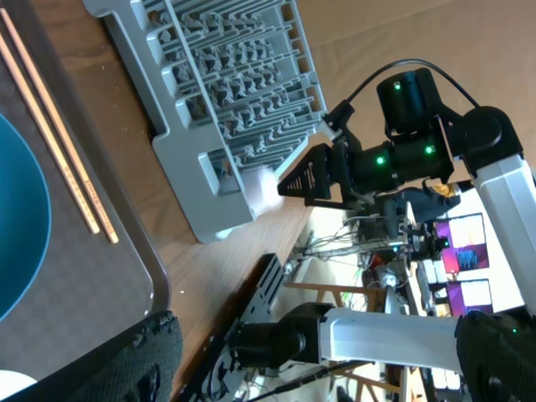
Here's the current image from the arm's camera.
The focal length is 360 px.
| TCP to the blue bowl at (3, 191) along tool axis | 7.5 inches |
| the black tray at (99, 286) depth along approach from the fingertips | 8.8 inches |
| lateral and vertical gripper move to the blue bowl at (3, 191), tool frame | 9.9 inches to the left, 1.9 inches down |
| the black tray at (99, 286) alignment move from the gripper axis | 8.9 inches to the left, 6.7 inches down |
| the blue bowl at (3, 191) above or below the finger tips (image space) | above |
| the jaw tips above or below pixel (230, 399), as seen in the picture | above |
